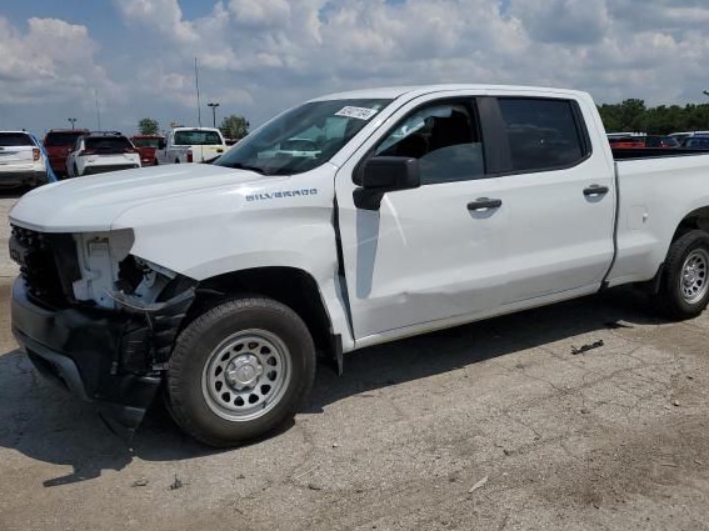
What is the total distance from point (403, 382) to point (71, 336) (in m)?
2.18

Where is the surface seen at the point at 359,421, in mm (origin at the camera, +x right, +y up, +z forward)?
(30, -932, 4217)

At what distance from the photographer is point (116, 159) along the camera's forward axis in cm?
1967

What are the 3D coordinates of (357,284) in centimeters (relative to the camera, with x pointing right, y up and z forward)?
(2, -11, 411)

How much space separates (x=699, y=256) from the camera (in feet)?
19.9

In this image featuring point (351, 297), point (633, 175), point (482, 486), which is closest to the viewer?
point (482, 486)

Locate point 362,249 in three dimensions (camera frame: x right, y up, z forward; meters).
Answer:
(0.04, 0.09, 4.09)

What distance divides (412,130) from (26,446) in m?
2.89

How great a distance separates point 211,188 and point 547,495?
2306 millimetres

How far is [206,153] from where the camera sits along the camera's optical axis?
64.9 ft

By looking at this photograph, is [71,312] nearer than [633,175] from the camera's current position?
Yes

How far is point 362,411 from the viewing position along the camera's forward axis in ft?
14.3

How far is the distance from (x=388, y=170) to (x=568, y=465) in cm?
182

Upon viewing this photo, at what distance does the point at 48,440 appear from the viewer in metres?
4.04

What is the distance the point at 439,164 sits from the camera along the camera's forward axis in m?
4.46

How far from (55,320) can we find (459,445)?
7.34 feet

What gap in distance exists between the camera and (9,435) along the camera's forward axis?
412 cm

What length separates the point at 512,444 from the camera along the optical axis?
3.88 meters

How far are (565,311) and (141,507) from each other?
4.35m

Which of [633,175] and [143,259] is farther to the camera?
[633,175]

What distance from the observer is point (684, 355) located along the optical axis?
526 cm

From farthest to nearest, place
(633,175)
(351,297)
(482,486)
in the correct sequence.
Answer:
1. (633,175)
2. (351,297)
3. (482,486)

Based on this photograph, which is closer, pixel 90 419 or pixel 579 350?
pixel 90 419
